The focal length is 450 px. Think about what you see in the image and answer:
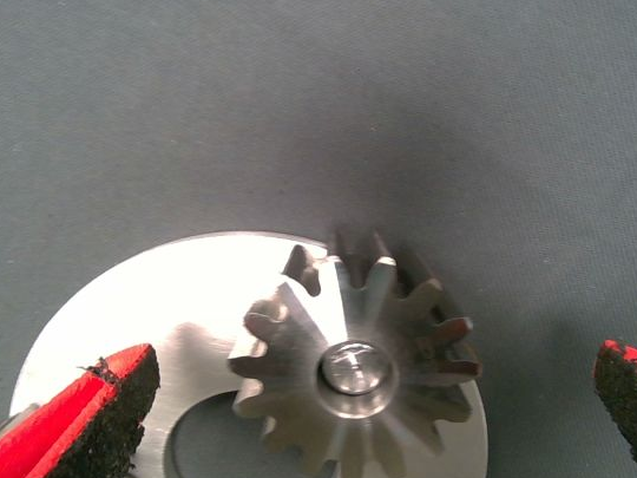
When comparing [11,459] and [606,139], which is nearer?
[11,459]

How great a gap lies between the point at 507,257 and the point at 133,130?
103 mm

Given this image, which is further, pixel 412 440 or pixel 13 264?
pixel 13 264

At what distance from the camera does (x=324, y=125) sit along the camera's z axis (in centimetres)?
11.4

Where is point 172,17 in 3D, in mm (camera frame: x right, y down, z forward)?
(-35, -53, 108)

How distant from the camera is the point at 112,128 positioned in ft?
0.376

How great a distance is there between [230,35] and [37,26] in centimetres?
4.6

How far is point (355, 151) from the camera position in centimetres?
11.6

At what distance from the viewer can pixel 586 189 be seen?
0.117 meters

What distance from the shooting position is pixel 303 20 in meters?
0.108

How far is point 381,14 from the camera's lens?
0.108 meters

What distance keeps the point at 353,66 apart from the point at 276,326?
66 millimetres

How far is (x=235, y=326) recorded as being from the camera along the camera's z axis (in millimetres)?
119

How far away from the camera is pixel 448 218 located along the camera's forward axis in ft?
0.392

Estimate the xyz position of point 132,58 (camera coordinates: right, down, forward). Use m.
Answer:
(-0.045, -0.044, 0.111)

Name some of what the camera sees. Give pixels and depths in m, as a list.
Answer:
- gear [355,368]: 0.089 m

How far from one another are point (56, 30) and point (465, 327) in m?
0.115

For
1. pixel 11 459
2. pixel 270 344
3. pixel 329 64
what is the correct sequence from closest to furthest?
1. pixel 11 459
2. pixel 270 344
3. pixel 329 64
